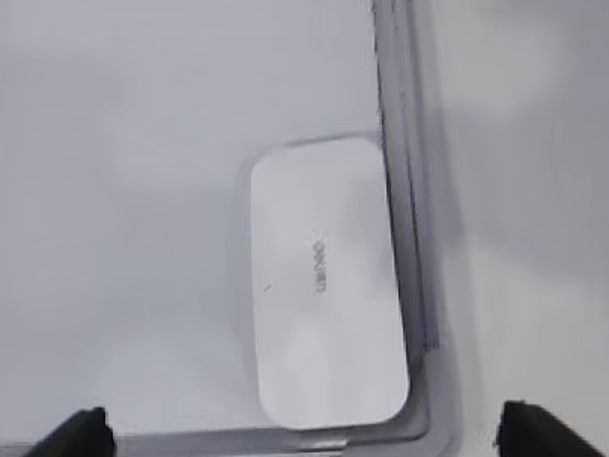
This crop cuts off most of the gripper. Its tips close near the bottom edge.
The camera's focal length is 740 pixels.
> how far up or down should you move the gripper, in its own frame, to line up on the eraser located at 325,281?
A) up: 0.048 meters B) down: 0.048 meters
B) down: 0.048 meters
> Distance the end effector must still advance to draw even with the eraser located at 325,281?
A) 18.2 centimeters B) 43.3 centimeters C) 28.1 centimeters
A) 18.2 centimeters
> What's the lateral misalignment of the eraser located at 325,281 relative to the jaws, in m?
right: 0.013 meters
